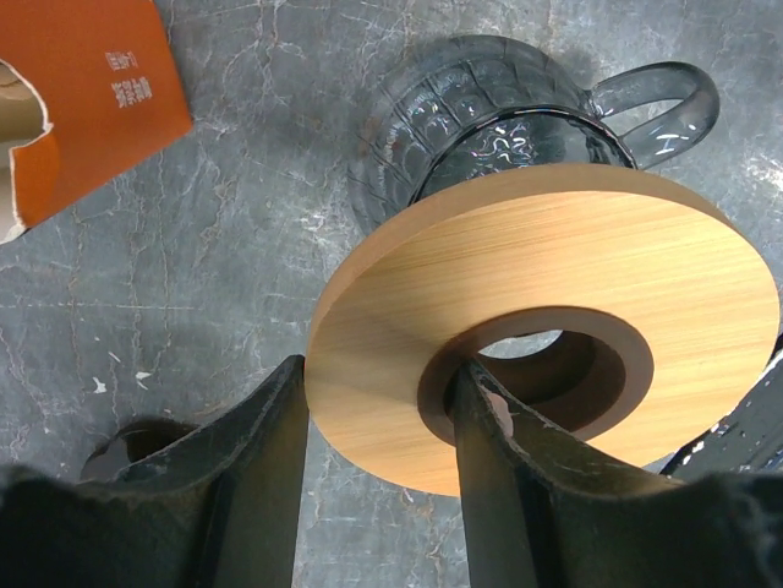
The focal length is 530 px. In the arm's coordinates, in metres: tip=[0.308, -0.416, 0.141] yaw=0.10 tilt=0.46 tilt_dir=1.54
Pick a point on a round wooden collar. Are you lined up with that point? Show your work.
Round wooden collar: pixel (582, 250)
Where the gripper would land: (380, 361)
Gap right in the picture ≈ 0.041 m
Gap up in the picture ≈ 0.041 m
Picture right, in the arm's axes = (cos(yaw), sin(yaw)) = (cos(0.10), sin(0.10)) = (0.995, 0.100)
Picture up, in the arm's axes = (-sin(yaw), cos(yaw)) = (-0.100, 0.995)
Move = gap right × picture right + gap up × picture up = 0.041 × (0.995, 0.100) + 0.041 × (-0.100, 0.995) = (0.037, 0.045) m
Target = tip + move = (0.308, -0.416) + (0.037, 0.045) = (0.345, -0.371) m
Length of the move = √(0.037² + 0.045²) = 0.058 m
Lined up (within 0.02 m)? 0.058 ≥ 0.02, so no
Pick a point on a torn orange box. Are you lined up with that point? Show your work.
Torn orange box: pixel (86, 49)
Where the gripper would land: (380, 361)
Gap right in the picture ≈ -0.075 m
Gap up in the picture ≈ 0.081 m
Picture right, in the arm's axes = (cos(yaw), sin(yaw)) = (cos(0.10), sin(0.10)) = (0.995, 0.100)
Picture up, in the arm's axes = (-sin(yaw), cos(yaw)) = (-0.100, 0.995)
Move = gap right × picture right + gap up × picture up = -0.075 × (0.995, 0.100) + 0.081 × (-0.100, 0.995) = (-0.083, 0.073) m
Target = tip + move = (0.308, -0.416) + (-0.083, 0.073) = (0.225, -0.343) m
Length of the move = √((-0.083)² + 0.073²) = 0.111 m
Lined up (within 0.02 m)? 0.111 ≥ 0.02, so no
